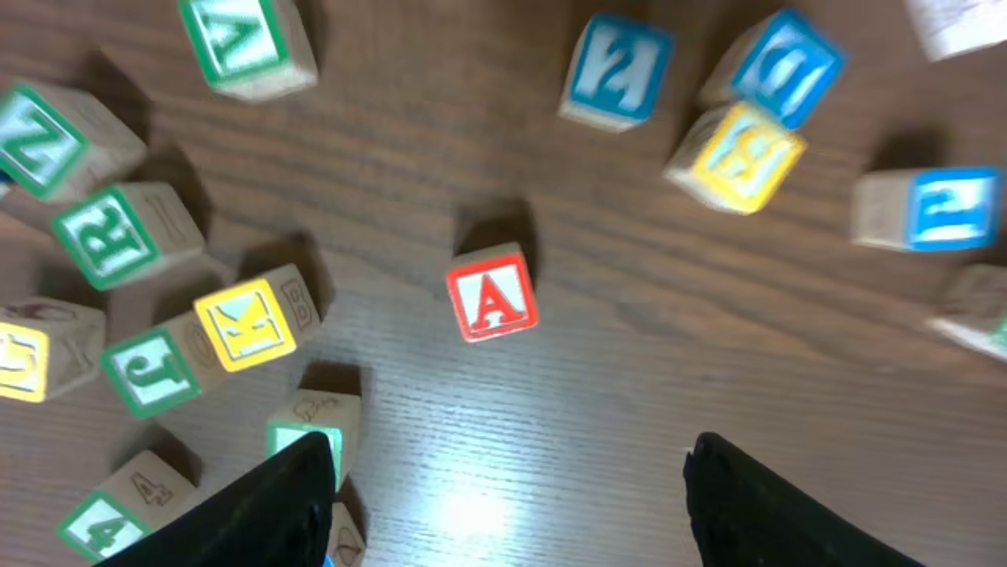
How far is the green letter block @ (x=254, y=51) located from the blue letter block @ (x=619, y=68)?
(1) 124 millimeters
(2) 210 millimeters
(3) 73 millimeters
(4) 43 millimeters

(1) 124 millimeters

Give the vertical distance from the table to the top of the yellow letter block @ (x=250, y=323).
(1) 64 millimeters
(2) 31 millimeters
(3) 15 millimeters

(2) 31 millimeters

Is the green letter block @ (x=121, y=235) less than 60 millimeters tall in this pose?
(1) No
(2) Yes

(2) Yes

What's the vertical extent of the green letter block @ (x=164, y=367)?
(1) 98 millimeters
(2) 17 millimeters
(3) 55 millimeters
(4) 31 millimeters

(4) 31 millimeters

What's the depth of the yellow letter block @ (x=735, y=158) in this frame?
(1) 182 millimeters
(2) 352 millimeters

(1) 182 millimeters

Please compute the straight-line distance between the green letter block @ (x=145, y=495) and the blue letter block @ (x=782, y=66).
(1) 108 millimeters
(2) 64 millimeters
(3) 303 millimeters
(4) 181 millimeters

(3) 303 millimeters

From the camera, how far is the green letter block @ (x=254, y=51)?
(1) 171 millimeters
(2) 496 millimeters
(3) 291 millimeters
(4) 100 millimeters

(1) 171 millimeters

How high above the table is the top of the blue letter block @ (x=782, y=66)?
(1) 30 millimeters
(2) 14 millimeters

(1) 30 millimeters

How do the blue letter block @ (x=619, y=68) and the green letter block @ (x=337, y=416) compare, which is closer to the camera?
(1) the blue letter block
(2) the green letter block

(1) the blue letter block

